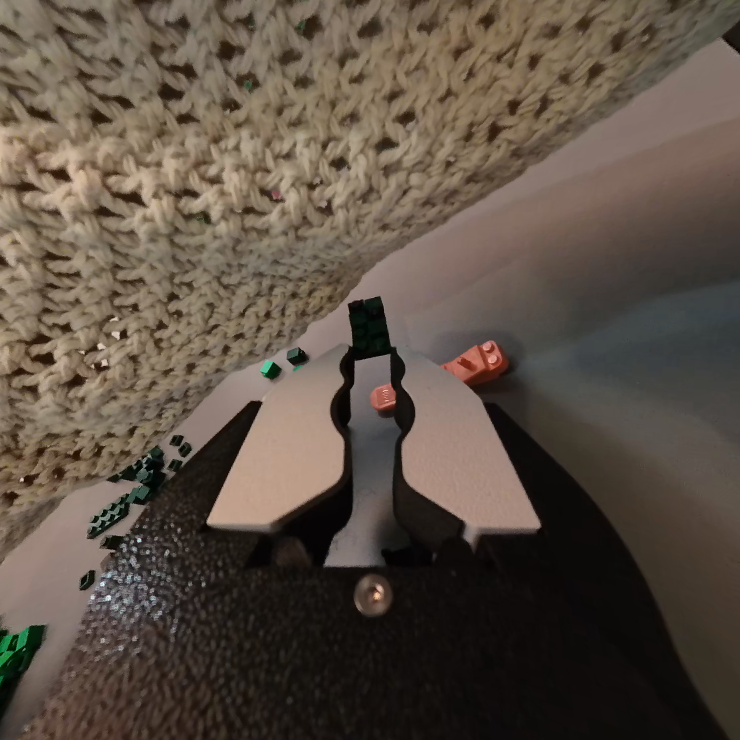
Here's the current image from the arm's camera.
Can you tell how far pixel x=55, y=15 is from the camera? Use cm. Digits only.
4.8
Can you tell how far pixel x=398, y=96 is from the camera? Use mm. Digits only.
64
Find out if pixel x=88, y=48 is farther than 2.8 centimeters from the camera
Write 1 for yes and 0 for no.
1
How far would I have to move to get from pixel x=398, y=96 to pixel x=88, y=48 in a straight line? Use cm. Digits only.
5.2
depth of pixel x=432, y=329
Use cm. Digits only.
19.6
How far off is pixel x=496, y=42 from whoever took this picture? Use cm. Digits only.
6.2
